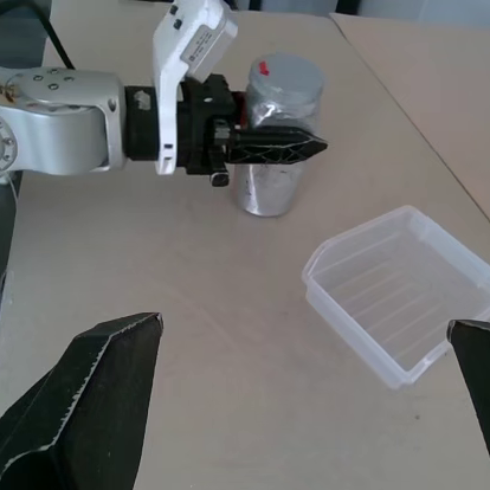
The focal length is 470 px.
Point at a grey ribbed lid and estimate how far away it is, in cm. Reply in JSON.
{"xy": [284, 77], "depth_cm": 31.7}
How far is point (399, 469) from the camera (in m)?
0.261
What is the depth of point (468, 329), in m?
0.097
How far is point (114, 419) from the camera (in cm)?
7.5
